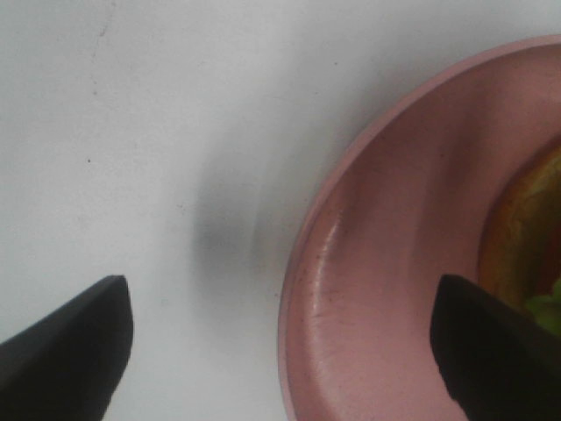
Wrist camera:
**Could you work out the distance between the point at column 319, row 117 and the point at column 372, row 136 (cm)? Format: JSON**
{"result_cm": 2.4}

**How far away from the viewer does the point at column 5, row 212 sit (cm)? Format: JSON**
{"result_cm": 16.4}

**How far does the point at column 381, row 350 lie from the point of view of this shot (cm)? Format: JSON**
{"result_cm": 18.5}

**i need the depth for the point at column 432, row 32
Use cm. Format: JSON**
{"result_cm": 17.3}

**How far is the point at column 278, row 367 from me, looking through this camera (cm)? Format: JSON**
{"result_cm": 17.6}

